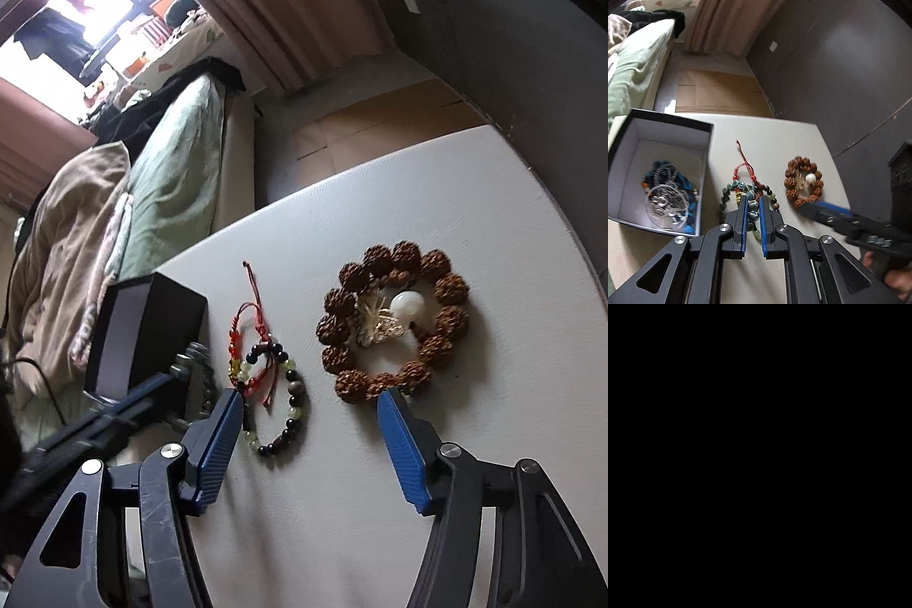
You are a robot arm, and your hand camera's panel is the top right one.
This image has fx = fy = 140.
In this photo, of the black box located at (658, 138) and pixel (845, 178), the one closer to the camera is the black box located at (658, 138).
Ranking pixel (756, 284) and pixel (764, 240) by depth, the farther comes out as pixel (756, 284).
The range from the camera to pixel (717, 99) is 89 cm.
The real-world distance between the black box located at (658, 138) and pixel (650, 172) is approximately 5 cm.
